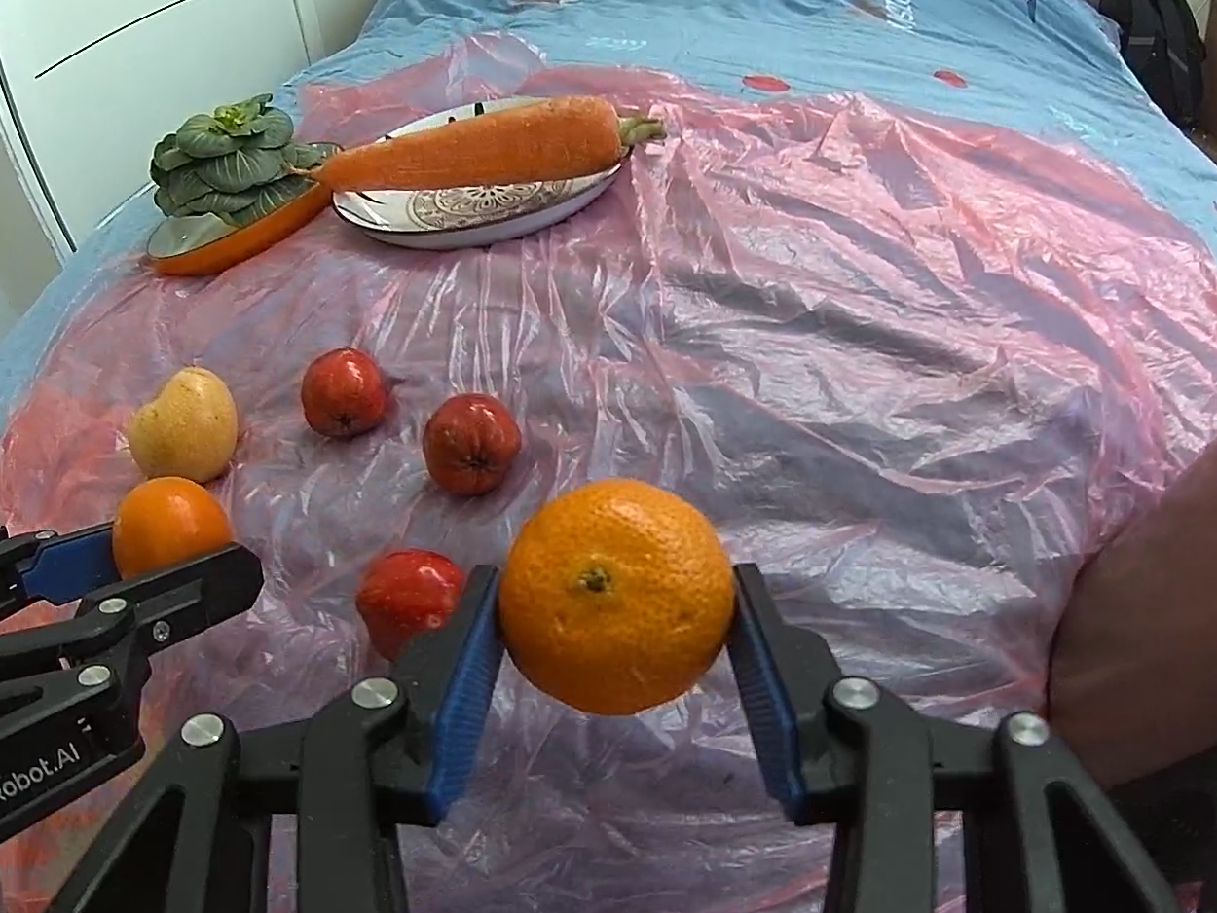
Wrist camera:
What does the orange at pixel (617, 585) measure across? 4.1 centimeters
